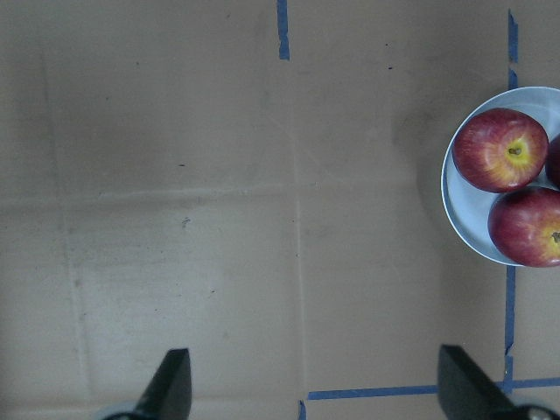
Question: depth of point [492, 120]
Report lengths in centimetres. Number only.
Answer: 36.2

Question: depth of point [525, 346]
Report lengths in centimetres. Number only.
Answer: 45.0

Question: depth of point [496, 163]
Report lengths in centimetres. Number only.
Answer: 35.6

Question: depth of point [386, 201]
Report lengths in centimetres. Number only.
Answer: 43.0

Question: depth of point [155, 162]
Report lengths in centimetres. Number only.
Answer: 42.5

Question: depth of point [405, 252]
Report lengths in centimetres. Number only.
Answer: 43.7

